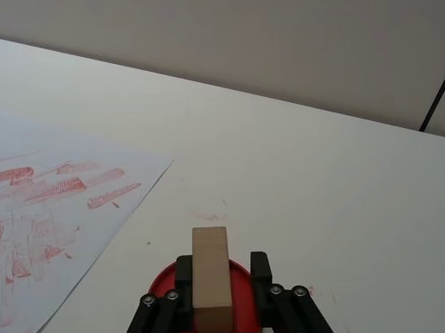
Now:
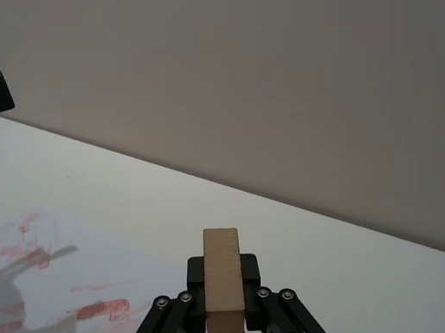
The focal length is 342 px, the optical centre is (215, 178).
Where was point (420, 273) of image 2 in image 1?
[330, 130]
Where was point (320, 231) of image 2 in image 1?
[239, 101]
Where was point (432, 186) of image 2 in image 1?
[346, 46]
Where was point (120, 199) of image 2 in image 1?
[29, 83]
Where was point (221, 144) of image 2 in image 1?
[136, 21]
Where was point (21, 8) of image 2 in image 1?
out of view
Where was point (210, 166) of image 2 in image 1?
[129, 48]
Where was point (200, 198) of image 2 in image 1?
[117, 79]
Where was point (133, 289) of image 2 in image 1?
[38, 158]
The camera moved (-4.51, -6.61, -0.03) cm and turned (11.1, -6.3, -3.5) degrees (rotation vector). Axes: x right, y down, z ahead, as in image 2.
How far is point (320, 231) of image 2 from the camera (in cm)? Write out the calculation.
Same point in image 1: (239, 101)
Lens distortion: small
Corrected for the turn = (239, 101) rotated by (-11.1, 6.3, 3.5) degrees = (279, 171)
Disparity in y = 171 − 231 = -60 px
Pixels from centre = 171 − 178 = -7 px
Depth = (focal length × move down − pixels from centre × move ahead) ÷ disparity = (342 × (-6.61) − (-7) × (-0.03)) ÷ (-60) = (-2260.62 − 0.21) ÷ (-60) = -2260.83 ÷ (-60) = 37.7 cm
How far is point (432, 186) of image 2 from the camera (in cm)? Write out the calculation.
Same point in image 1: (346, 46)
Lens distortion: small
Corrected for the turn = (346, 46) rotated by (-11.1, 6.3, 3.5) degrees = (389, 122)
Disparity in y = 122 − 186 = -64 px
Pixels from centre = 122 − 178 = -56 px
Depth = (focal length × move down − pixels from centre × move ahead) ÷ disparity = (342 × (-6.61) − (-56) × (-0.03)) ÷ (-64) = (-2260.62 − 1.68) ÷ (-64) = -2262.3 ÷ (-64) = 35.3 cm
